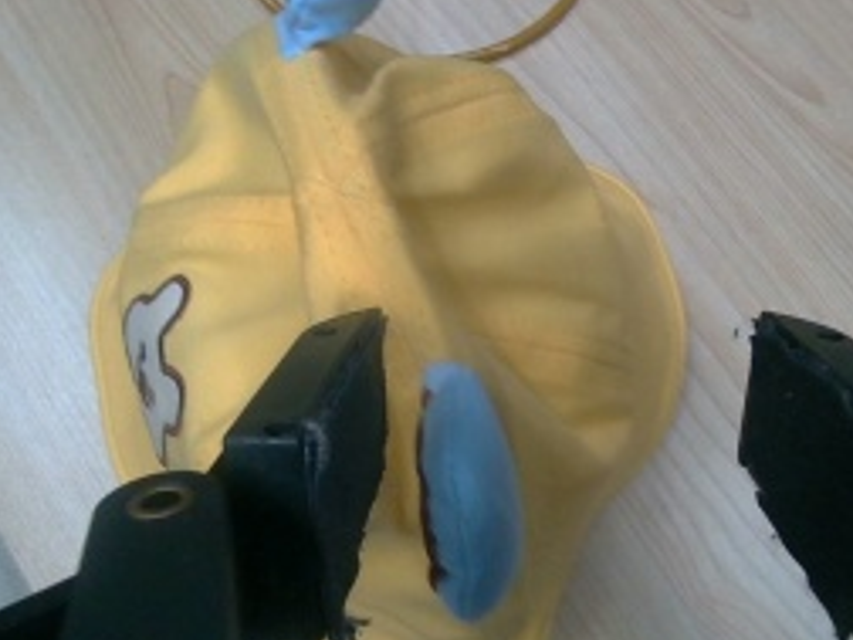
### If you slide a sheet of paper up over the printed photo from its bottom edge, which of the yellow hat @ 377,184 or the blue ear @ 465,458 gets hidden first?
the blue ear

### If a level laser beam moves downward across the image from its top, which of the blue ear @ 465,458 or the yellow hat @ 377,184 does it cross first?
the yellow hat

